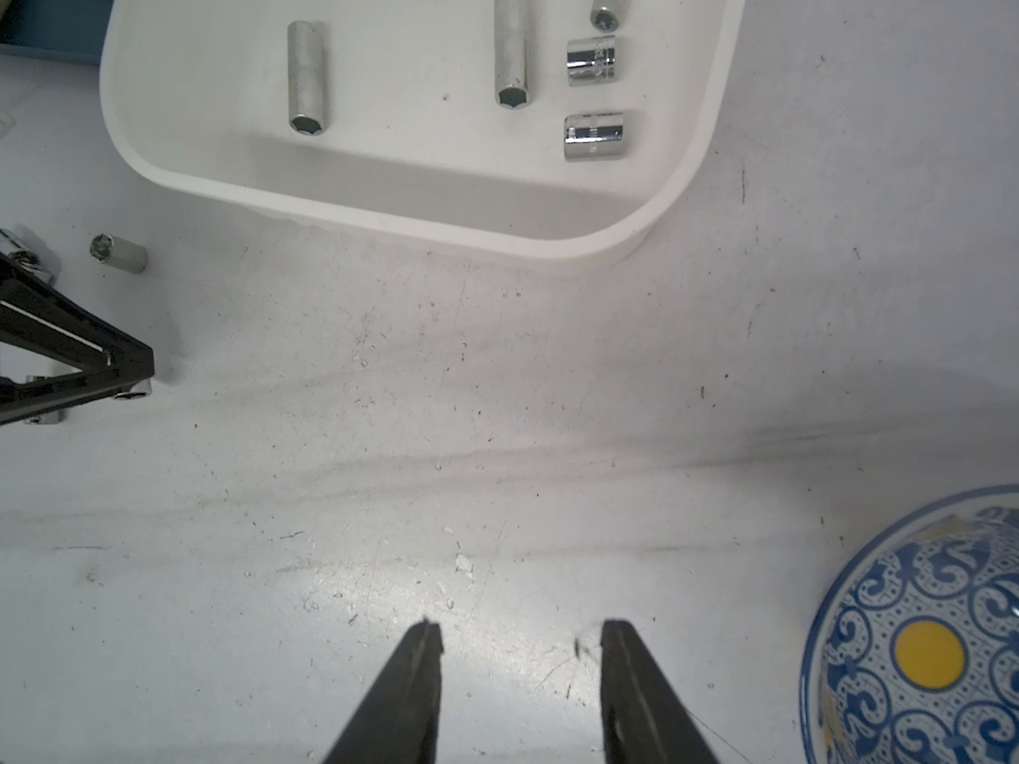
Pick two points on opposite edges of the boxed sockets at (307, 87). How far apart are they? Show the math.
True span ≈ 5.5 cm
Edge pixels: (306, 21), (308, 134)
Span in the image = sqrt((308 - 306)^2 + (134 - 21)^2) = 113 px
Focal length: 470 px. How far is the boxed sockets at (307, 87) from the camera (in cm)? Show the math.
Depth = focal length * true span / span in the image = 470 * 5.5 / 113 = 22.9 cm
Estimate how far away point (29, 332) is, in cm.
18.3
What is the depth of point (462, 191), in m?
0.228
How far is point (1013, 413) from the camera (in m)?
0.180
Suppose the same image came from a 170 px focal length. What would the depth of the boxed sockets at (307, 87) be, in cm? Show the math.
Depth = focal length * true span / span in the image = 170 * 5.5 / 113 = 8.3 cm
